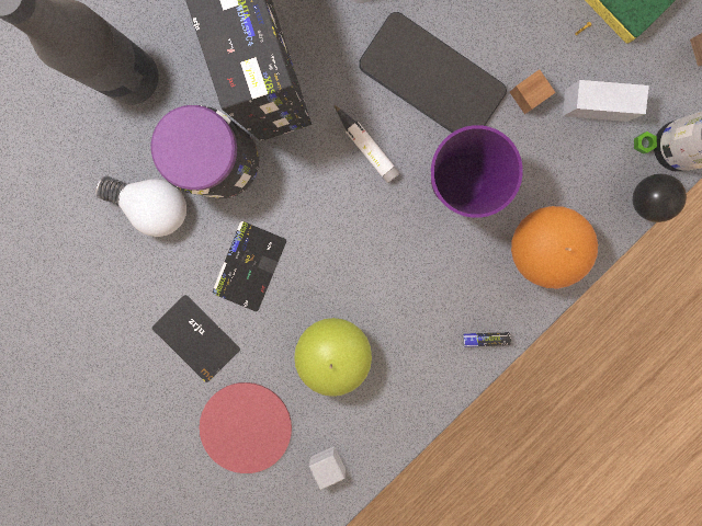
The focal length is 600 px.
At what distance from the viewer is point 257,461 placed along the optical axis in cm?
66.4

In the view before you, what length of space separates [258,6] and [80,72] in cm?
17.2

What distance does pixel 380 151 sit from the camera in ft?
2.064

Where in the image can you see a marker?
(368, 147)

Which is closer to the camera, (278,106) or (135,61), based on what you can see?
(278,106)

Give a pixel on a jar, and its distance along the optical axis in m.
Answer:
[204,152], 0.533 m

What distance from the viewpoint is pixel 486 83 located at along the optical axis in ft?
2.063

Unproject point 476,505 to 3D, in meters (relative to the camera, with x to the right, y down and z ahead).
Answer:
(0.288, 0.557, 1.381)

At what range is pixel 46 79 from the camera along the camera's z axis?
0.646 metres

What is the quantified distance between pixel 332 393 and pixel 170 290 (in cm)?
21.2

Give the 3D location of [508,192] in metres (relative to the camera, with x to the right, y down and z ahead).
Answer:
(0.144, -0.065, 0.552)

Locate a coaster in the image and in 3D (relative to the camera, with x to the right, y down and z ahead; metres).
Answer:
(245, 427), at (-0.116, 0.181, 0.662)

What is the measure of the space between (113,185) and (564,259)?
0.451 m

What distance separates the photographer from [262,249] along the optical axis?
652mm

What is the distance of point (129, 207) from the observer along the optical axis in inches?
23.64

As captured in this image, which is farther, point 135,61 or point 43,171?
point 43,171

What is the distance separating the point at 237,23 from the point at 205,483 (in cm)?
48.3

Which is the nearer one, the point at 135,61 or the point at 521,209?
the point at 135,61

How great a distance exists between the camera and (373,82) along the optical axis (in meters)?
0.639

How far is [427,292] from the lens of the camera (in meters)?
0.652
